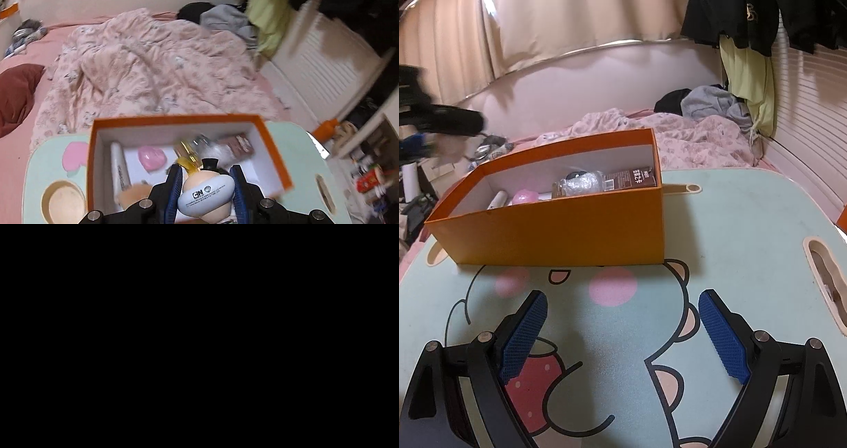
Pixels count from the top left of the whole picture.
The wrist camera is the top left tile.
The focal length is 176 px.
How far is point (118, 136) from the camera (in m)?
0.221
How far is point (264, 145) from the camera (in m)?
0.257
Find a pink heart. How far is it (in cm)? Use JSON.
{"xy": [151, 159], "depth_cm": 23.8}
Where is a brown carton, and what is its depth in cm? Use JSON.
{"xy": [239, 146], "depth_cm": 27.7}
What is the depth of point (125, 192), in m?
0.185
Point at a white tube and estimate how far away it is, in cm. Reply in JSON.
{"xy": [119, 163], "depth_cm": 21.5}
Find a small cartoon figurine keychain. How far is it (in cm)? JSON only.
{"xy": [205, 196], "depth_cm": 9.7}
